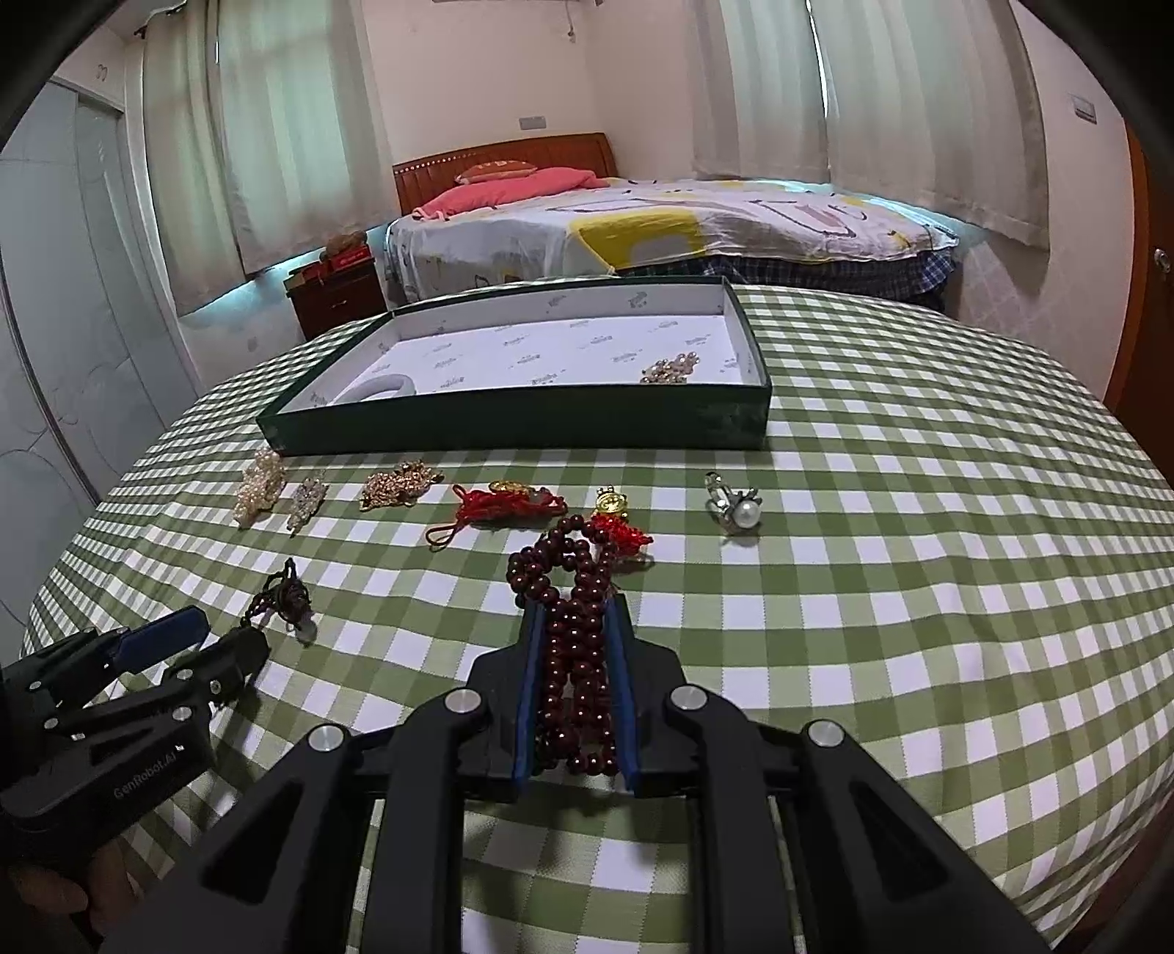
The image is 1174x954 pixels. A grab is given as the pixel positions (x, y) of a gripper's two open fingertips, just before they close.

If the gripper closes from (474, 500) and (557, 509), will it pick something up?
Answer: No

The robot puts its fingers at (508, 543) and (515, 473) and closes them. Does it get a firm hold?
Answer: Yes

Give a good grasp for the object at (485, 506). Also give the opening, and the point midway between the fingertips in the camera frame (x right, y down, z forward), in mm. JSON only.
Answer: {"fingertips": [[505, 538], [522, 476]], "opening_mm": 41, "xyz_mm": [-25, 0, 195]}

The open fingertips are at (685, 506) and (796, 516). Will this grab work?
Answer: Yes

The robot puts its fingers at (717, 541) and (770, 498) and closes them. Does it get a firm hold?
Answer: Yes

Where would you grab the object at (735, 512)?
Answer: [[732, 481], [748, 566]]

